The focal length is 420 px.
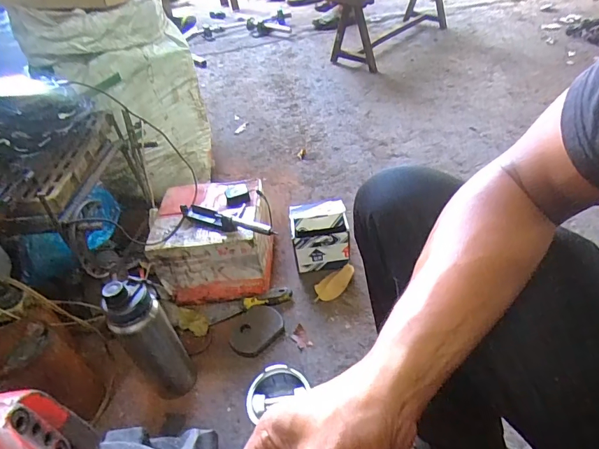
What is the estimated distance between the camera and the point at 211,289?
0.89 metres

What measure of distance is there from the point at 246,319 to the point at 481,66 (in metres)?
1.34

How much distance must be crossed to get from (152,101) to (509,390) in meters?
1.00

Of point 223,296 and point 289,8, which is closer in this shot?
point 223,296

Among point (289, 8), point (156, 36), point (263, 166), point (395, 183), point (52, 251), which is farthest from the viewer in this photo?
point (289, 8)

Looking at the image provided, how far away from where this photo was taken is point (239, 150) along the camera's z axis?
4.599 feet

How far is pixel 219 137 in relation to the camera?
147.6cm

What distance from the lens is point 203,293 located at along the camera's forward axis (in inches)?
35.19

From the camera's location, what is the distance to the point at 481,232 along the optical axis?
33.2cm

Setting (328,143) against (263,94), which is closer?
(328,143)

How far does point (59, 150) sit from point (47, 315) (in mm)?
295

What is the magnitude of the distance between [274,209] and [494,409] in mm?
724

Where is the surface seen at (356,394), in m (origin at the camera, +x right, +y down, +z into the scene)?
(0.036, 0.107, 0.259)

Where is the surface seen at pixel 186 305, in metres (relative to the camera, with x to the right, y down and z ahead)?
(-0.243, 0.174, 0.910)

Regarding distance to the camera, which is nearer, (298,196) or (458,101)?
(298,196)

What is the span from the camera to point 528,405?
1.893 feet

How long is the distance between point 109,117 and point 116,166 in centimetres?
32.3

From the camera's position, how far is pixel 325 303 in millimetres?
880

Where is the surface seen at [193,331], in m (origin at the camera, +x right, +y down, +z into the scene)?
(-0.214, 0.219, 0.857)

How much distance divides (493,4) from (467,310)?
229.6 centimetres

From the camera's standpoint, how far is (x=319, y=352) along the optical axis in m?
0.80

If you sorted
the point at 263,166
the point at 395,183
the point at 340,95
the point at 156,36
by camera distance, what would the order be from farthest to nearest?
the point at 340,95, the point at 263,166, the point at 156,36, the point at 395,183

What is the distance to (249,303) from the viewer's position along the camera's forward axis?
886 millimetres
